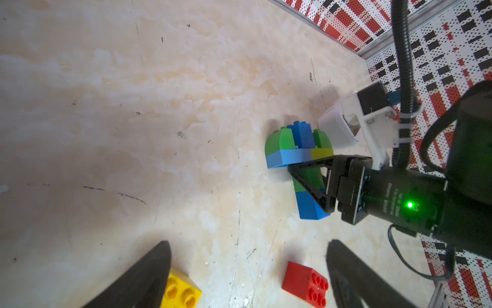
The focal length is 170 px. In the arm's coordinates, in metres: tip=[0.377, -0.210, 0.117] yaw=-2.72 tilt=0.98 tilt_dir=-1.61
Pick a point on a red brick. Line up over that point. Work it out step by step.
Red brick: at (305, 283)
Spot straight below the gripper: (192, 238)
Offset right in the picture ≈ 0.127 m
Offset up in the picture ≈ -0.047 m
Picture right, in the arm's axes = (cos(yaw), sin(yaw)) = (cos(-2.72), sin(-2.72)) = (-0.912, -0.409)
Picture up, in the arm's axes = (-sin(yaw), cos(yaw)) = (0.409, -0.912)
Move = offset right × picture right + offset up × picture up = 0.127 × (-0.912, -0.409) + (-0.047) × (0.409, -0.912) = (-0.135, -0.009) m
New position = tip + move = (0.377, -0.210) + (-0.135, -0.009) = (0.242, -0.219) m
Length of the move = √((-0.135)² + (-0.009)²) = 0.135 m
Lined up before moving (within 0.02 m)? 0.135 ≥ 0.02, so no
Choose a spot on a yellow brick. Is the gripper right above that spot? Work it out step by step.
Yellow brick: at (181, 290)
Spot straight below the gripper: (192, 238)
Offset right in the picture ≈ -0.016 m
Offset up in the picture ≈ -0.030 m
Picture right, in the arm's axes = (cos(yaw), sin(yaw)) = (cos(-2.72), sin(-2.72)) = (-0.912, -0.409)
Picture up, in the arm's axes = (-sin(yaw), cos(yaw)) = (0.409, -0.912)
Move = offset right × picture right + offset up × picture up = -0.016 × (-0.912, -0.409) + (-0.030) × (0.409, -0.912) = (0.002, 0.034) m
New position = tip + move = (0.377, -0.210) + (0.002, 0.034) = (0.379, -0.176) m
Length of the move = √(0.002² + 0.034²) = 0.034 m
Lined up (within 0.02 m)? 0.034 ≥ 0.02, so no
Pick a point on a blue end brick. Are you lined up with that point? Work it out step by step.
Blue end brick: at (308, 210)
Spot straight below the gripper: (192, 238)
Offset right in the picture ≈ 0.162 m
Offset up in the picture ≈ 0.029 m
Picture right, in the arm's axes = (cos(yaw), sin(yaw)) = (cos(-2.72), sin(-2.72)) = (-0.912, -0.409)
Picture up, in the arm's axes = (-sin(yaw), cos(yaw)) = (0.409, -0.912)
Move = offset right × picture right + offset up × picture up = 0.162 × (-0.912, -0.409) + 0.029 × (0.409, -0.912) = (-0.136, -0.093) m
New position = tip + move = (0.377, -0.210) + (-0.136, -0.093) = (0.241, -0.303) m
Length of the move = √((-0.136)² + (-0.093)²) = 0.165 m
Lined up (within 0.02 m)? 0.165 ≥ 0.02, so no
